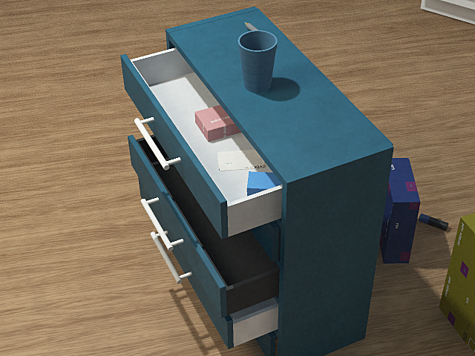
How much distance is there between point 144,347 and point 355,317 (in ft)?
1.487

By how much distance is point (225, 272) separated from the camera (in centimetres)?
156.2

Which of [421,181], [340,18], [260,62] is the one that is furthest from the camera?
[340,18]

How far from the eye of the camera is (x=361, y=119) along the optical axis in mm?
1420

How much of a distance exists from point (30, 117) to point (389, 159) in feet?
4.213

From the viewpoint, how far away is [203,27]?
65.34 inches

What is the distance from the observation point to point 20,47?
2.595 meters

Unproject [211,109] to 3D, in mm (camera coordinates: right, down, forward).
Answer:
(-50, -135, 1568)

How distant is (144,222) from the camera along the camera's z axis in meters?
1.989

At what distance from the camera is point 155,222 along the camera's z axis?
1603 millimetres

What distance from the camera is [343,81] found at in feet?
7.961

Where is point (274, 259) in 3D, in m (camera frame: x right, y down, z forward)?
(0.068, 0.147, 1.443)

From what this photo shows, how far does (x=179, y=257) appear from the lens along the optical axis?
5.585 ft

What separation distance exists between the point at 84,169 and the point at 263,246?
83.3cm

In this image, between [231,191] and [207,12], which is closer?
[231,191]

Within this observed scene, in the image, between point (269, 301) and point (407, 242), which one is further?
point (407, 242)

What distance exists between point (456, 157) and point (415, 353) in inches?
26.38
